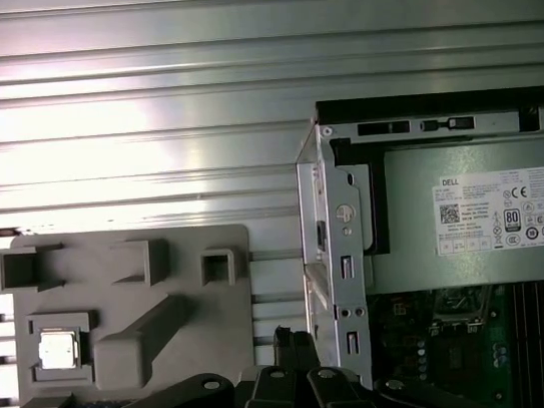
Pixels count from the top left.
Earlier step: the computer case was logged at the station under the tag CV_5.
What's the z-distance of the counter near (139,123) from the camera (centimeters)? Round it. 37
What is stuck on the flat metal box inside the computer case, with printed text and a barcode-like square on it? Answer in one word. Label
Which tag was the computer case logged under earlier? The tag CV_5
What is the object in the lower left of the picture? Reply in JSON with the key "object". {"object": "grey fixture with raised holders"}
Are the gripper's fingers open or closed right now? The gripper looks closed, with its fingertips together.
